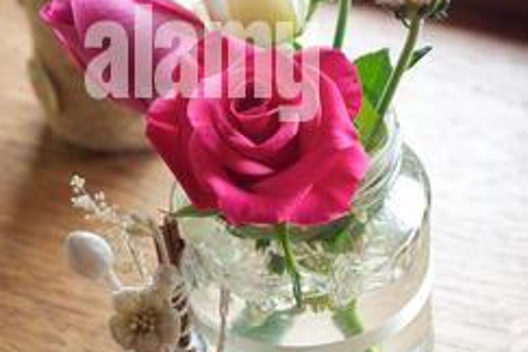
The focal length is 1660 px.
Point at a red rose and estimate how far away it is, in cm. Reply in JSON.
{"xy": [264, 133], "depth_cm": 50.6}
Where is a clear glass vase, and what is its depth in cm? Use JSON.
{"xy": [337, 322], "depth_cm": 58.8}
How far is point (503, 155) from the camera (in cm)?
73.0
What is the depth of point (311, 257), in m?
0.566
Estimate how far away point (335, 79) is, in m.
0.512
